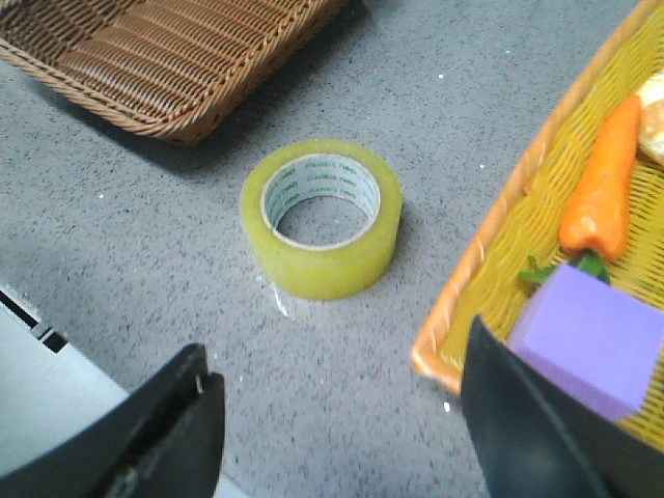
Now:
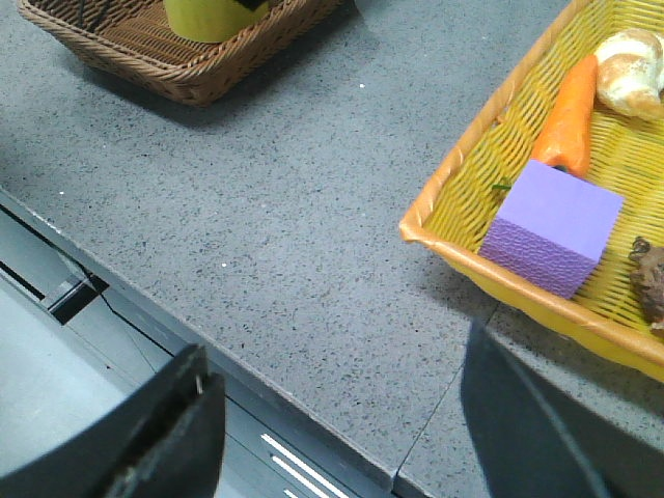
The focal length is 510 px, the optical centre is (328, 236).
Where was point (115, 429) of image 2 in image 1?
on the gripper
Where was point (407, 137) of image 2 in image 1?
[418, 188]
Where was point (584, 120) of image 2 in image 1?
[623, 190]
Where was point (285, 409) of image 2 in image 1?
out of view
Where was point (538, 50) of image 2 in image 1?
[573, 96]
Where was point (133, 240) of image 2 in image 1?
[116, 322]
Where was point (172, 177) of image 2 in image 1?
[158, 241]
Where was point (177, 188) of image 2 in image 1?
[163, 254]
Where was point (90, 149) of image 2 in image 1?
[67, 203]
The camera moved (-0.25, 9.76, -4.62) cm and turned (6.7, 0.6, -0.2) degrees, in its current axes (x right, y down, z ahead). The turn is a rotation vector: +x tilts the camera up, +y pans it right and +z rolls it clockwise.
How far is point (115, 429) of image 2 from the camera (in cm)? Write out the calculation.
Match in image 1: it moves with the camera, so can't triangulate
Depth: about 7.9 cm
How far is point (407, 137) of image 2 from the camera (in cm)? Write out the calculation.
Match in image 1: (418, 188)
Lens distortion: small
Corrected for the turn = (418, 188) rotated by (-6.7, -0.6, 0.2) degrees = (412, 248)
Parallax in y = 248 - 137 = 111 px
Pixels from centre = 248 - 236 = 12 px
Depth = (focal length * move down - pixels from centre * move ahead) / parallax = (510 * 9.76 - 12 * (-4.62)) / 111 = (4977.6 - (-55.44)) / 111 = 5033.04 / 111 = 45.3 cm
